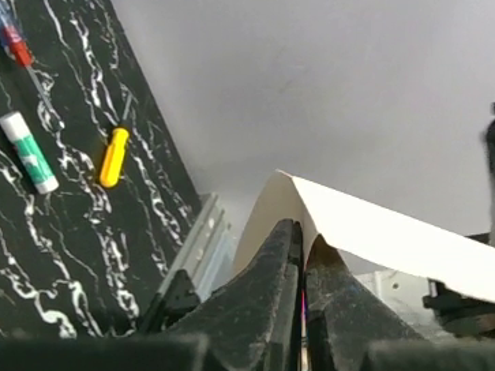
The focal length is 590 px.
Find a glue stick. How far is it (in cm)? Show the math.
Position in the image: (17, 131)
Endpoints: (8, 115), (49, 192)
Apparent size = √((49 − 8)² + (192 − 115)²) = 87 px
Physical size ≈ 8.3 cm
Depth = focal length × physical size / apparent size = 590 × 8.3 / 87 = 56.3 cm
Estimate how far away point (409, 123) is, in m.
0.885
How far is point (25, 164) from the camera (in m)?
0.563
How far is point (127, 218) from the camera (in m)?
0.726
